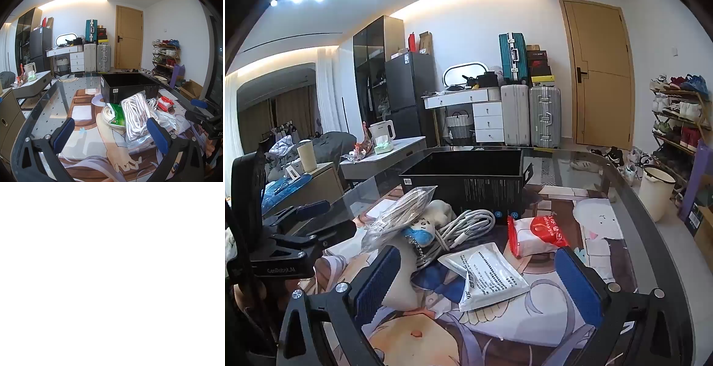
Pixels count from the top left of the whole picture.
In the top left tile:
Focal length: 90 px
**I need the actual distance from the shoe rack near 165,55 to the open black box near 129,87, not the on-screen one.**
163.8 cm

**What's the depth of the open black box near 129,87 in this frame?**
21.4 cm

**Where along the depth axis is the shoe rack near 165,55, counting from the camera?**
129.6 cm

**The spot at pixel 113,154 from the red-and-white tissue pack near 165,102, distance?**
21.4 cm

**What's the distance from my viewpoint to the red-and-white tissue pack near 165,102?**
23.0 cm

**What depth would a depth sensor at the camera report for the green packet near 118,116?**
17.0 cm

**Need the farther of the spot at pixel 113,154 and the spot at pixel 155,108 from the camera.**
the spot at pixel 155,108

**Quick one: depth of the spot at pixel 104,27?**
188.4 cm

